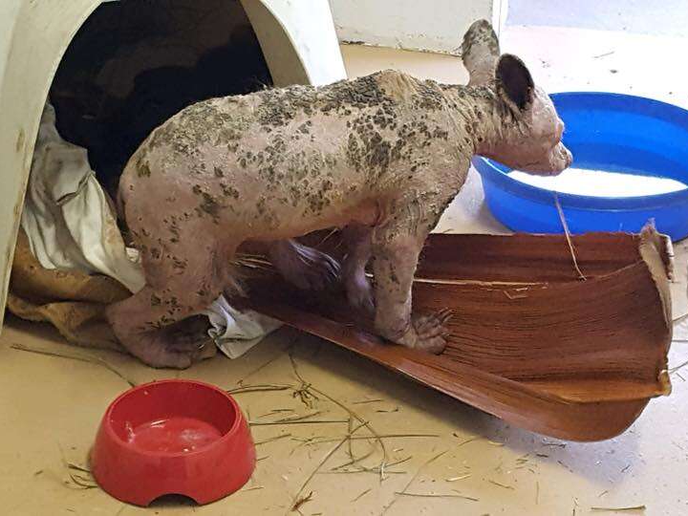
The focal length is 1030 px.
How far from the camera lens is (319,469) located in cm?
191

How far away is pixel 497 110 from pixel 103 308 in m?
0.93

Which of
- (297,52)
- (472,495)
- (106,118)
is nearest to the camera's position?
(472,495)

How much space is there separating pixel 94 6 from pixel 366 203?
650 millimetres

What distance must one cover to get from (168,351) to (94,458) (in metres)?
0.37

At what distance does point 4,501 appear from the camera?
1.80 metres

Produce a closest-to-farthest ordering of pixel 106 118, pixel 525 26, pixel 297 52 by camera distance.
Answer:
pixel 297 52 → pixel 106 118 → pixel 525 26

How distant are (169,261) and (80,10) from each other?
1.69 feet

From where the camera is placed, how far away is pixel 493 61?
2.20 meters

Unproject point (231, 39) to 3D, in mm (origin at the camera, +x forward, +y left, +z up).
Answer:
(2796, 306, 595)

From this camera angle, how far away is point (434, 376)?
2020 mm

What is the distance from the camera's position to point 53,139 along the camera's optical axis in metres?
2.35

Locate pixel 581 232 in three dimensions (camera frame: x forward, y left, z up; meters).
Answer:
(2.55, -0.58, 0.06)

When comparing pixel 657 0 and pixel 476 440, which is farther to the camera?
pixel 657 0

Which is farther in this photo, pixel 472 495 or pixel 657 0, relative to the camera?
pixel 657 0

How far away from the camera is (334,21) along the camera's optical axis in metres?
4.09

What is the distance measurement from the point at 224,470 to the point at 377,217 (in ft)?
1.97

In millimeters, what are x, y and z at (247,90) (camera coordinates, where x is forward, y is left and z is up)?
(2743, 259, 448)

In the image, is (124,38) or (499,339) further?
(124,38)

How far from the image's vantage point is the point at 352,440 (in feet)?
6.50

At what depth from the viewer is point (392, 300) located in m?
2.08

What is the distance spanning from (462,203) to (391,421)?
1.05 metres

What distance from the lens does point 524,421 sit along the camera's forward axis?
1.92m
